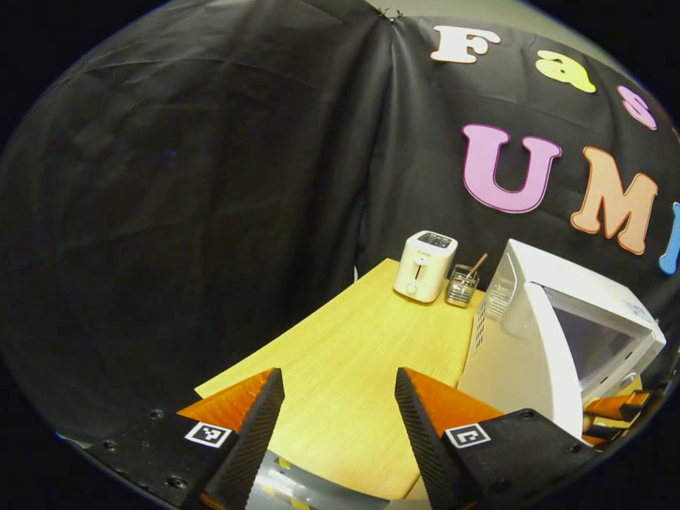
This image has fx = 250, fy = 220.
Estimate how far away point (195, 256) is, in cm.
41.0
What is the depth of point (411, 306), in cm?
58.7
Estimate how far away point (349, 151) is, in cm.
75.4
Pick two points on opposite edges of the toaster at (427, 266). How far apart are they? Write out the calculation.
True span ≈ 11.9 cm
Opposite edges: (401, 257), (446, 274)
Span in pixels = √((446 − 401)² + (274 − 257)²) = 48 px
